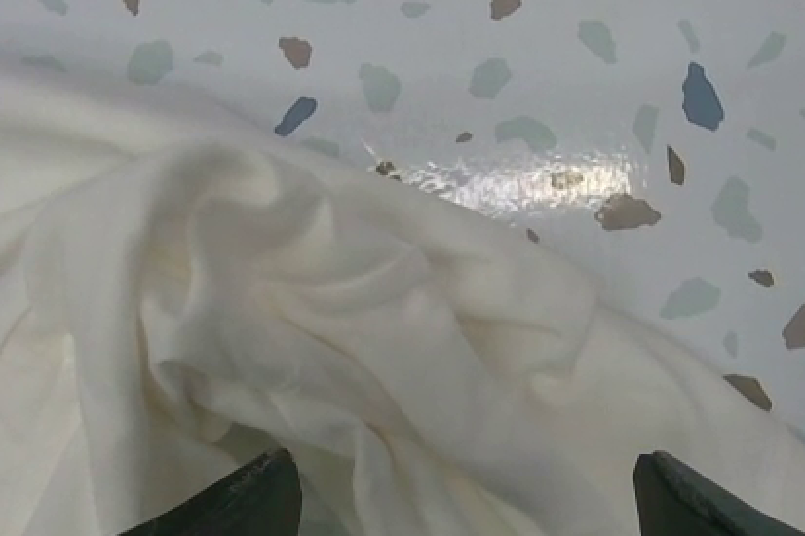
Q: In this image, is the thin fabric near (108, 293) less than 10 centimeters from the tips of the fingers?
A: yes
